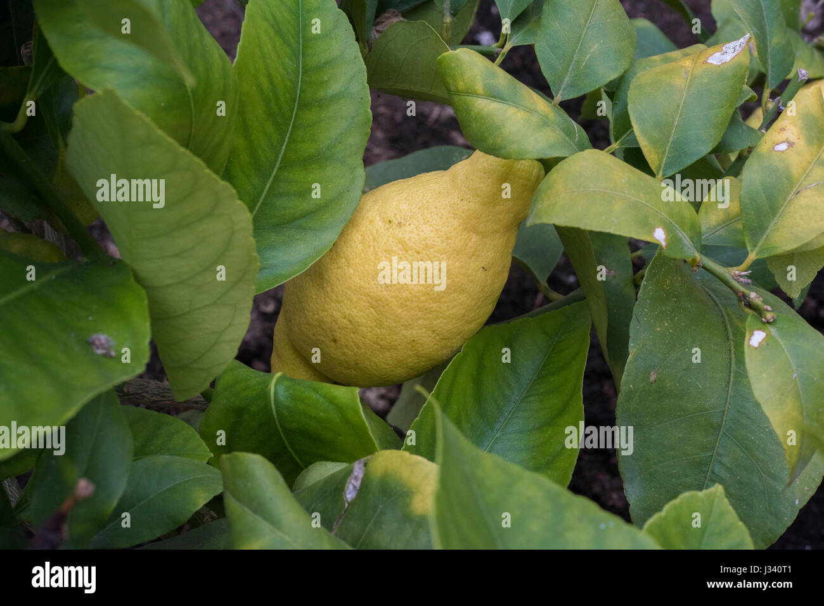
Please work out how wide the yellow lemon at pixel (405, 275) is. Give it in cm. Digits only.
5.9
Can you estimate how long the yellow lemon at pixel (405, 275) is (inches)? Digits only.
4.5
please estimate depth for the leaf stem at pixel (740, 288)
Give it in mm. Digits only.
335
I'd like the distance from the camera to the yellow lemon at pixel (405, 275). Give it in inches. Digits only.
13.7
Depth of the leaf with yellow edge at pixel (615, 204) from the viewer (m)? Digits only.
0.308
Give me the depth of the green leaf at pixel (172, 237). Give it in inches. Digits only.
11.1
